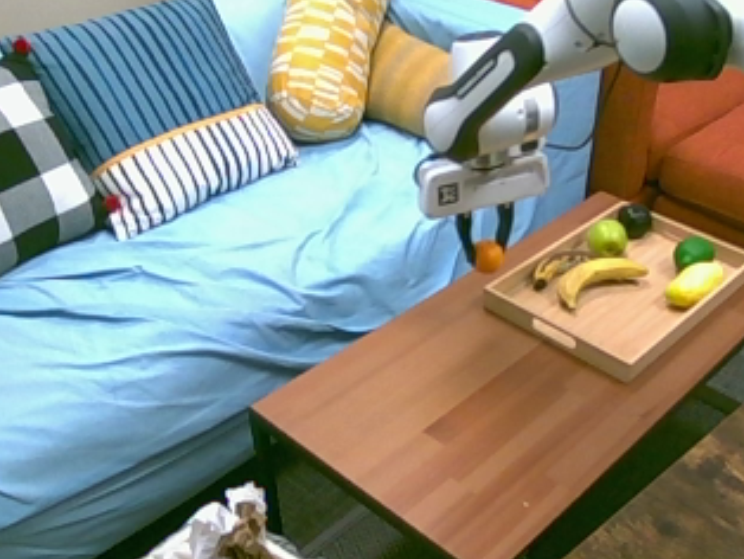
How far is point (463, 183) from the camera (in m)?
1.335
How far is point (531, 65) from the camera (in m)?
1.018
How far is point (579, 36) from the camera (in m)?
0.989
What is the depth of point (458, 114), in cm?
112.7
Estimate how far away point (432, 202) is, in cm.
132.7
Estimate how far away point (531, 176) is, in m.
1.369
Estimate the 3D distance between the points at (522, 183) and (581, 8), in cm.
42.8
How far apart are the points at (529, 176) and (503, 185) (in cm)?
4.2
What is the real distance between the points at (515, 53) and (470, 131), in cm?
12.8
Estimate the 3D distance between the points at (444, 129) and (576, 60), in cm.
20.3
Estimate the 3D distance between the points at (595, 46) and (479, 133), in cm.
19.5
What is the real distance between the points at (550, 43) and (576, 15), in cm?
4.6
